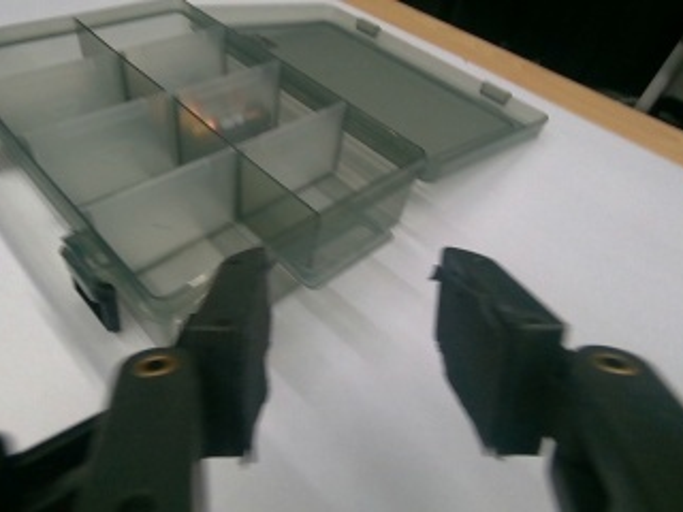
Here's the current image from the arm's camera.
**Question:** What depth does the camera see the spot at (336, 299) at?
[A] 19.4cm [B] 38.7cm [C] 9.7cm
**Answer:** A

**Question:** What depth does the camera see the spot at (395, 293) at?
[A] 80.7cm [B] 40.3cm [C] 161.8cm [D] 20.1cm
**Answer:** D

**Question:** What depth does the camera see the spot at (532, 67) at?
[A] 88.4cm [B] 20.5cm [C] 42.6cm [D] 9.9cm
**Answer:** C

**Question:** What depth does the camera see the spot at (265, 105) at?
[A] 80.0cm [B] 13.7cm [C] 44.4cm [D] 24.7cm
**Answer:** D

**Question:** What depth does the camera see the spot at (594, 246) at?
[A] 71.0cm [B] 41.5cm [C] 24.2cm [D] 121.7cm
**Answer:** C

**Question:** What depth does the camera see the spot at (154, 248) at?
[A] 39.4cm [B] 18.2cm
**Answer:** B

